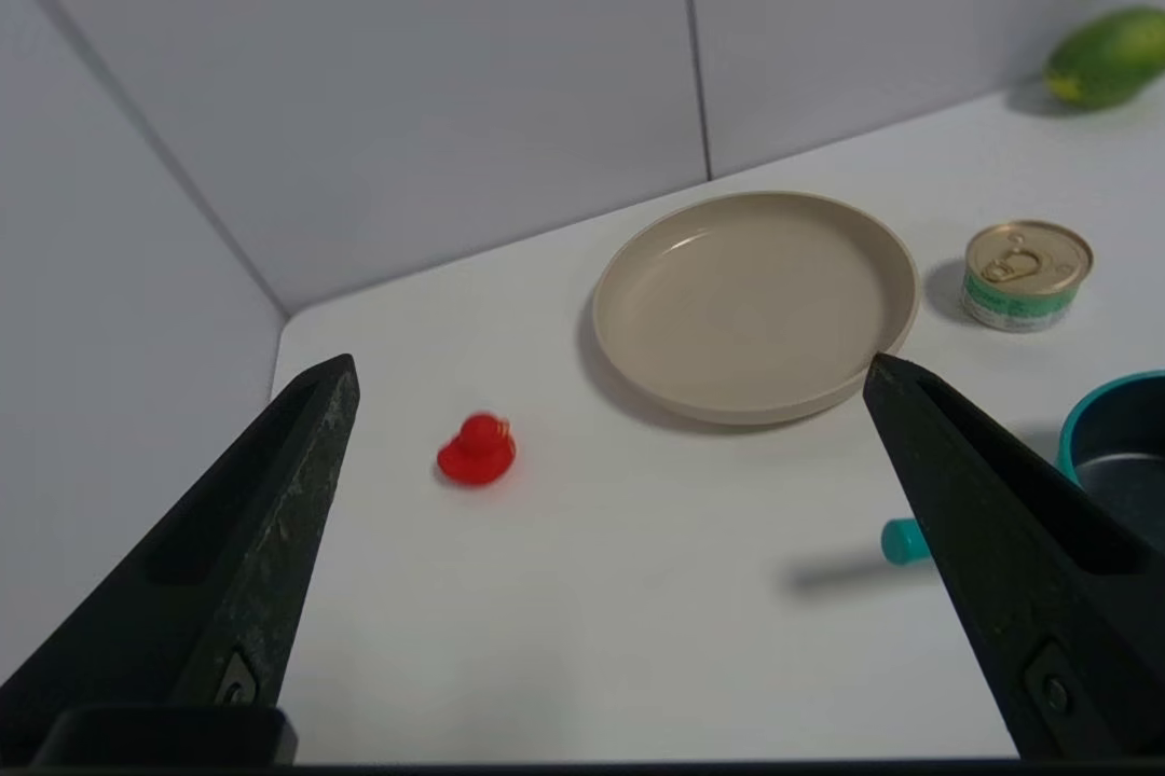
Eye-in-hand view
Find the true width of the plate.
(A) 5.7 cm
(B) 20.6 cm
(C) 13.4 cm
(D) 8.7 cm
(B) 20.6 cm

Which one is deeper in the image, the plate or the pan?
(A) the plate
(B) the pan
(A) the plate

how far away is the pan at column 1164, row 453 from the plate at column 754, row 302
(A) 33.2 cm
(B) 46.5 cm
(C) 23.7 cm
(C) 23.7 cm

